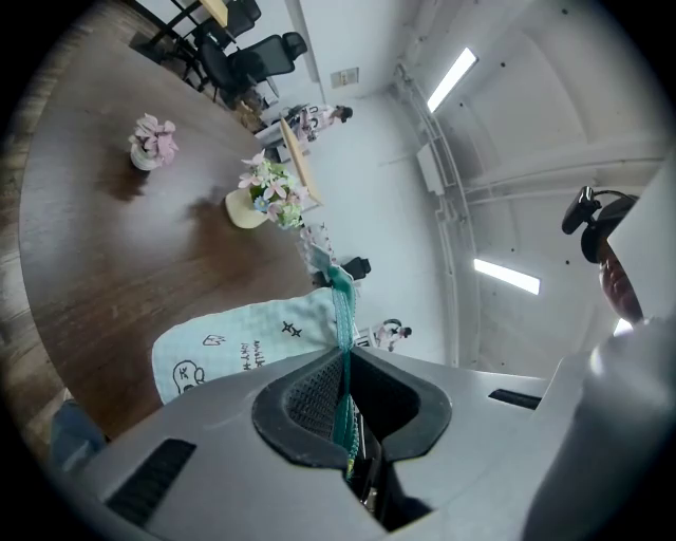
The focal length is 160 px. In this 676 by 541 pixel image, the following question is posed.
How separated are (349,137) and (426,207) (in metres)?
2.30

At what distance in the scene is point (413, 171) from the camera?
119.93 inches

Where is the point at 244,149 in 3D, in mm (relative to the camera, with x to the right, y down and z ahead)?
(-390, -476, 487)

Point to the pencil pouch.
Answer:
(248,339)

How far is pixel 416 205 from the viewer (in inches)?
126.49

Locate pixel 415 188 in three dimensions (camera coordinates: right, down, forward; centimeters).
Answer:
(160.1, -178.3, 313.1)

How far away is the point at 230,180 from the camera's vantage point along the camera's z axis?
0.38 meters

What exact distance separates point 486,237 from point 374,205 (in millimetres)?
2472

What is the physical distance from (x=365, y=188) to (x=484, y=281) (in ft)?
11.52

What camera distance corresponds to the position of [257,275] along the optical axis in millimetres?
408

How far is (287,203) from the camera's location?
0.39 m

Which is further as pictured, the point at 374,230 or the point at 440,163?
the point at 374,230

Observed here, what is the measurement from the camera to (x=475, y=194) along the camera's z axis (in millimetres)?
2381

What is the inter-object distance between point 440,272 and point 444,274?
108 millimetres

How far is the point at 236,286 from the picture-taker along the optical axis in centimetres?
32.2

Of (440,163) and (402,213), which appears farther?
(402,213)

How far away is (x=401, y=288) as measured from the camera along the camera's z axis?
363.4 centimetres

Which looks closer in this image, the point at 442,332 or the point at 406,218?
the point at 406,218
